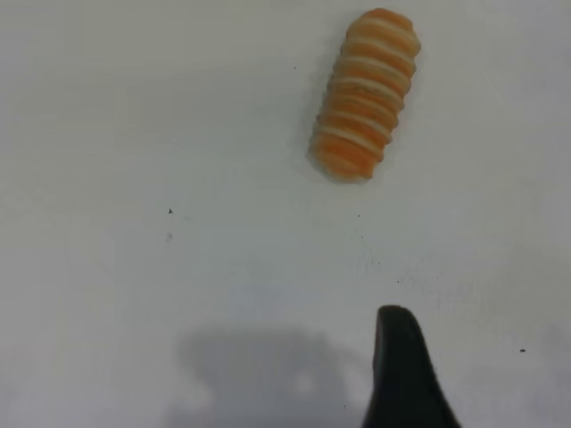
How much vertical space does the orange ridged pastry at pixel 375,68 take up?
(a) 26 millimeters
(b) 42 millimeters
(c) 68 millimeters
b

